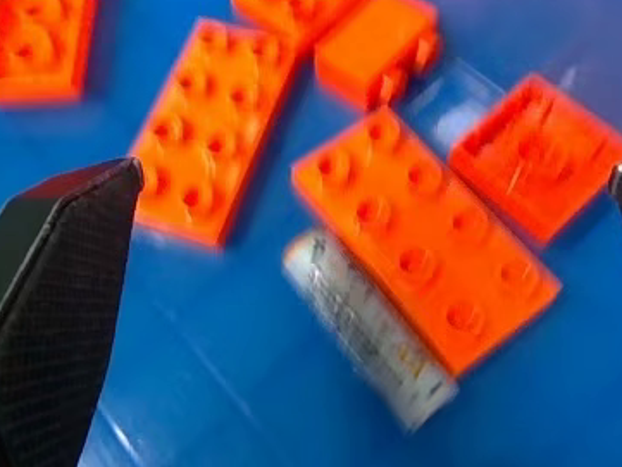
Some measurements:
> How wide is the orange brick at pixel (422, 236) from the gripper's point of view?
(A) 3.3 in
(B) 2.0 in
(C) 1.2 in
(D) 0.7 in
C
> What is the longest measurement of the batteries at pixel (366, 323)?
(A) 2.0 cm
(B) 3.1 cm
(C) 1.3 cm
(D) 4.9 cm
D
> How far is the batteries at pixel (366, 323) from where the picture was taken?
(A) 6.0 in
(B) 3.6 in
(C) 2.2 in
A
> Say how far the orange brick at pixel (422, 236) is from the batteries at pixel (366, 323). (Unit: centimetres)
2.3 cm
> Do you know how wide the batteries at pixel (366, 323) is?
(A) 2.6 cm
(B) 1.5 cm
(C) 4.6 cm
B
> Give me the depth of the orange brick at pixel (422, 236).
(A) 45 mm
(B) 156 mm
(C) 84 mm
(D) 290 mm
B
